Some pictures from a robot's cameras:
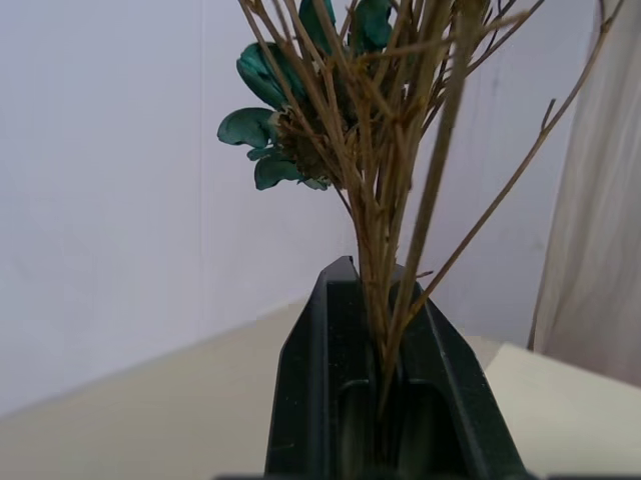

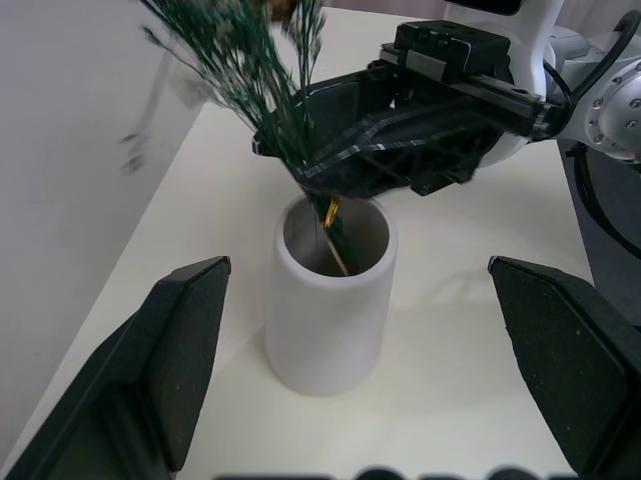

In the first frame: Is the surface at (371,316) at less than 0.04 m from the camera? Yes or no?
no
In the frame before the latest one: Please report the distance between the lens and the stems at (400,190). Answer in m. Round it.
0.07 m
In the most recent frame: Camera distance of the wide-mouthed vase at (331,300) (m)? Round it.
0.19 m
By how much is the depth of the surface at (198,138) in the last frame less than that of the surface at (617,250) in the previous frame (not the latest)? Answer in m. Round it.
0.54 m
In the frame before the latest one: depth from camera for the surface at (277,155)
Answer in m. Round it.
0.10 m
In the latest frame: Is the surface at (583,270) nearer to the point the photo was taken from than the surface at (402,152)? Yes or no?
no
